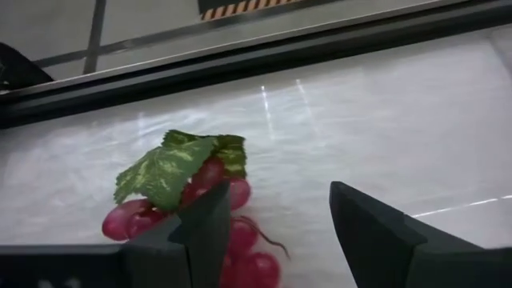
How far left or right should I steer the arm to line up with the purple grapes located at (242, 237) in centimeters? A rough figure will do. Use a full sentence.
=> The left-right offset of the purple grapes located at (242, 237) with respect to the end effector is 2 cm to the left.
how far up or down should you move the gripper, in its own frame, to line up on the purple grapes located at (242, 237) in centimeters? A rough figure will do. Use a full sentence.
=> Relative to where the jaws point in the wrist view, the purple grapes located at (242, 237) are 2 cm down.
